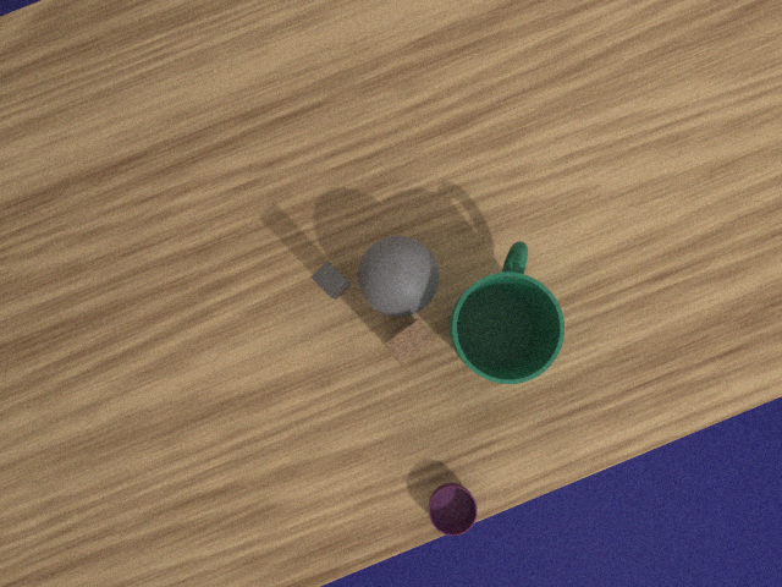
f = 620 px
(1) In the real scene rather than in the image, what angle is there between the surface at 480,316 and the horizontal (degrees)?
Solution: 0
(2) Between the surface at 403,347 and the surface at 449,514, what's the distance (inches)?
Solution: 6.2
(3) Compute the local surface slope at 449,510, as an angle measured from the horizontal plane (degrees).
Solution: 0
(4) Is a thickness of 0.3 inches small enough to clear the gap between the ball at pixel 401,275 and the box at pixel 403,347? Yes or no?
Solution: No.
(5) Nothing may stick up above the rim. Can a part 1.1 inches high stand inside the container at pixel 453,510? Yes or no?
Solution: No.
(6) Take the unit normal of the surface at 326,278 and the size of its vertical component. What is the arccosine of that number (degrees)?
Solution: 0
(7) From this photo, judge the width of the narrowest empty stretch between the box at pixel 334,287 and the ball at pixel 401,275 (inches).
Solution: 0.3
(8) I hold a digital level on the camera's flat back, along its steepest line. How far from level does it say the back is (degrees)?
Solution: 3
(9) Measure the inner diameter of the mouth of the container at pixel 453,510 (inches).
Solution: 1.5
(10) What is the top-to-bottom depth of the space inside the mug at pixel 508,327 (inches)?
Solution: 2.9
